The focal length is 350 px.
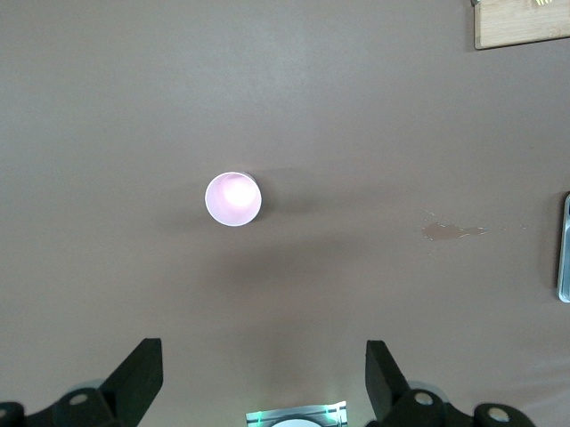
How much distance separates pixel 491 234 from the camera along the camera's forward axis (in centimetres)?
58.8

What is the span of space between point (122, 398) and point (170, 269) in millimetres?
493

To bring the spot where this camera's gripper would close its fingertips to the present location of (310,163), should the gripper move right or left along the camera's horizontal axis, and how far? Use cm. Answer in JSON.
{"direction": "right", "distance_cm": 4.6}

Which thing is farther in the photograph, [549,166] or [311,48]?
[549,166]

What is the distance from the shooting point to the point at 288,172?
21.66 inches

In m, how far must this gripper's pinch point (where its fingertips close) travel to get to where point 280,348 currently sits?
0.50

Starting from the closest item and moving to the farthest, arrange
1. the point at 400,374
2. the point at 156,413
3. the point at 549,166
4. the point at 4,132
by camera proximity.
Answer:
the point at 400,374, the point at 4,132, the point at 549,166, the point at 156,413

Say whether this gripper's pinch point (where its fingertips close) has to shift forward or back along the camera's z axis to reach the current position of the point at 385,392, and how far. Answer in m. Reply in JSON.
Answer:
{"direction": "back", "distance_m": 0.045}

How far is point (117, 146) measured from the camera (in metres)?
0.53

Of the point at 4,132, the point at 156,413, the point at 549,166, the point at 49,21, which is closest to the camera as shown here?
the point at 49,21

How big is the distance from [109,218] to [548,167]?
722mm

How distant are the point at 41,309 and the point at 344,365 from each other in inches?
21.67

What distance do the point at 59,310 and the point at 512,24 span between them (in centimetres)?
86.2

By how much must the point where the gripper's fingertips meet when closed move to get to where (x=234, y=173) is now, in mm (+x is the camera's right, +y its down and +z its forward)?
(-70, -130, 360)

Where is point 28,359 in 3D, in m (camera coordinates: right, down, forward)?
(-0.471, 0.259, 0.621)

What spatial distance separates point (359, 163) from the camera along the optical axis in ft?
1.80

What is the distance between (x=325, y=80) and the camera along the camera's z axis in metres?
0.52

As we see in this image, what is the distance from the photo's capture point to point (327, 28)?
499mm

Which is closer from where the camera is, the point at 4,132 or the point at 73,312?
the point at 4,132

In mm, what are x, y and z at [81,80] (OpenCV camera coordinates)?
(-305, -203, 506)

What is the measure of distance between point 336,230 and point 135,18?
1.431ft

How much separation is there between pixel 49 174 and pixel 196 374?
1.399 feet

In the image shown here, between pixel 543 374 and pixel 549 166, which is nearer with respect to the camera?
pixel 549 166

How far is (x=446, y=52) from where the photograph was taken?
0.51m

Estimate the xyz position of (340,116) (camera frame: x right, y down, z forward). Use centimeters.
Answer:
(8.1, -15.6, 53.0)

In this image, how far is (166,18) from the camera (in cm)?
48.8

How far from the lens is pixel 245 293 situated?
60.1 cm
